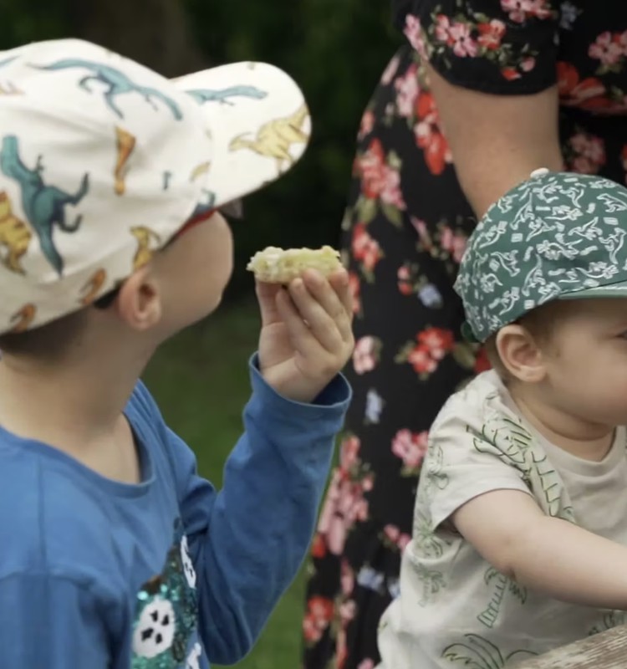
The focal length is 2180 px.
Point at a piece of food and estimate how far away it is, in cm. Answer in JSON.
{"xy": [293, 263], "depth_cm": 148.9}
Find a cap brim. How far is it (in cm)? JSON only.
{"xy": [249, 125], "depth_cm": 142.1}
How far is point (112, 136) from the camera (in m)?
1.326
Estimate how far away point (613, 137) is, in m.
1.809
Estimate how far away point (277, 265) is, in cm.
148.9
